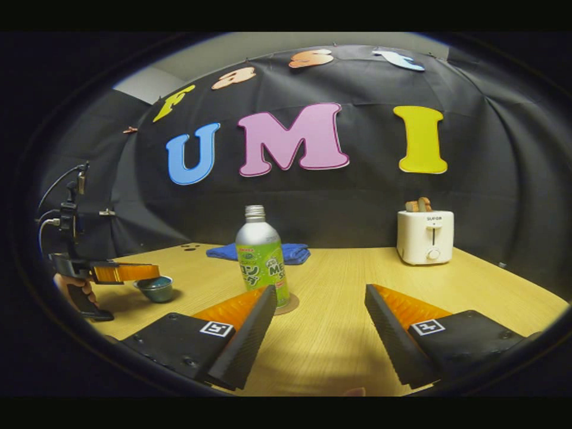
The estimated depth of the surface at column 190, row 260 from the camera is 52 cm.
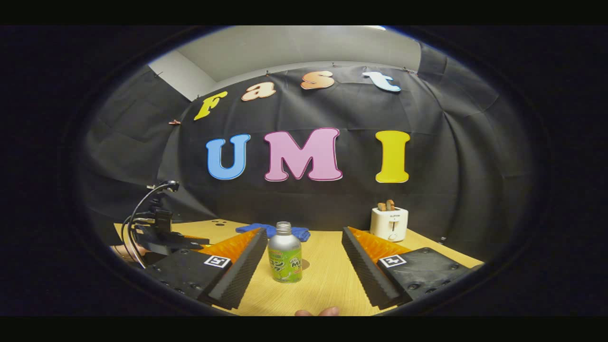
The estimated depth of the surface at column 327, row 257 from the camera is 46 cm.
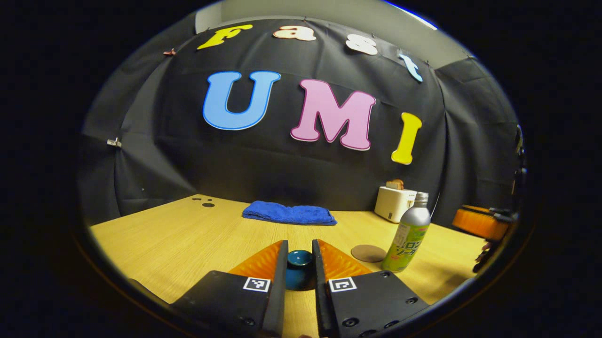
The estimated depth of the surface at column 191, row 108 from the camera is 49 cm.
